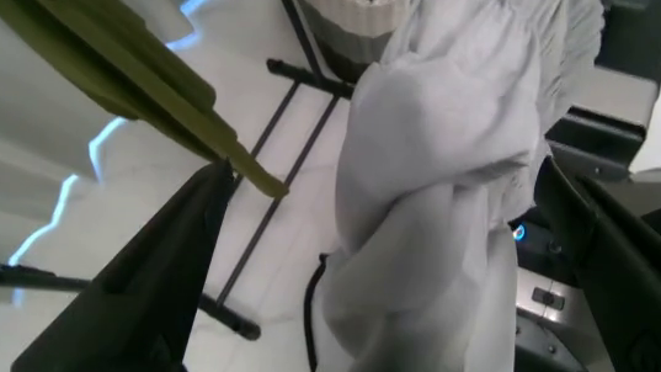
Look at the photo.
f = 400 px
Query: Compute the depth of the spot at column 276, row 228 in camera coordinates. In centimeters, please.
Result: Close to 114.4 cm.
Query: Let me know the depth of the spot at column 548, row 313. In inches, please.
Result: I'd estimate 13.3 in.
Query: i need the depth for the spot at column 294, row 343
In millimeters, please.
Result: That's 1028 mm.
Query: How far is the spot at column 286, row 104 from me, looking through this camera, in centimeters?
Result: I'd say 127.0 cm.
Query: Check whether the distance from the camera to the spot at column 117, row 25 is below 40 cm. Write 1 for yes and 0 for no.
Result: 0
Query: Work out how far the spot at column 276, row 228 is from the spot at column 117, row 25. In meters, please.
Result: Estimated: 0.691 m.
